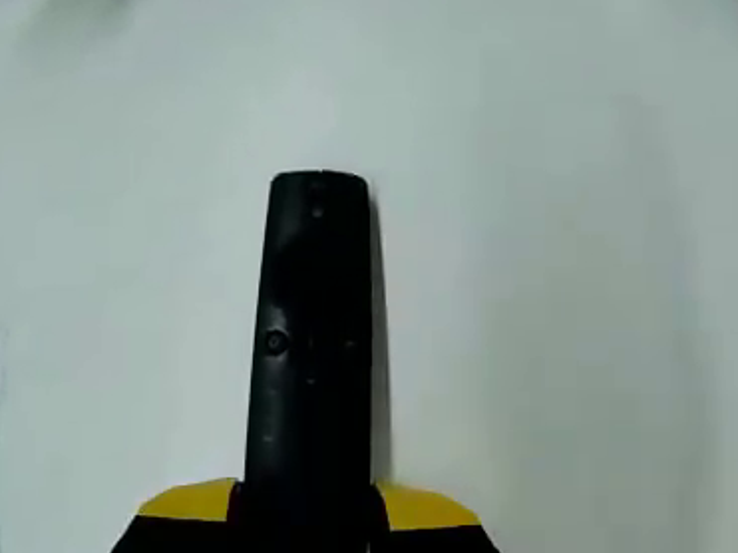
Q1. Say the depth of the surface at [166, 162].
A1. Looks like 0.190 m.

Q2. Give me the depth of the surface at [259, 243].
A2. Depth: 0.170 m.

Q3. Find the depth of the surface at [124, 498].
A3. Somewhere near 0.139 m.

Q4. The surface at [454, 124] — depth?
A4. Close to 0.179 m.

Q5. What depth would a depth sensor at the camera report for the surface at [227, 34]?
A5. Roughly 0.218 m.

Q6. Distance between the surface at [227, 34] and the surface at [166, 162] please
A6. I'd say 0.097 m.

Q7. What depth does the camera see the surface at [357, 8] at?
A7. 0.212 m from the camera.

